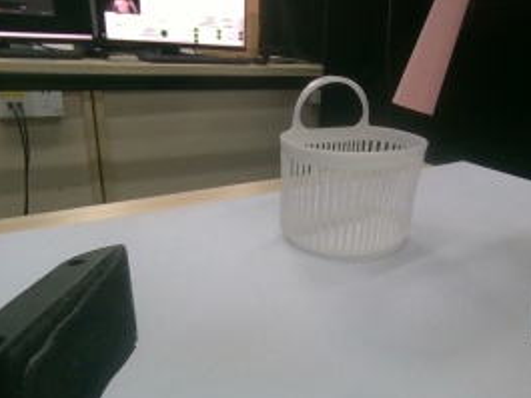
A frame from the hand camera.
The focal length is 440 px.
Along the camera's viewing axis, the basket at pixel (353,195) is 34.4 cm out.
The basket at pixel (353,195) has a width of 12.2 cm.
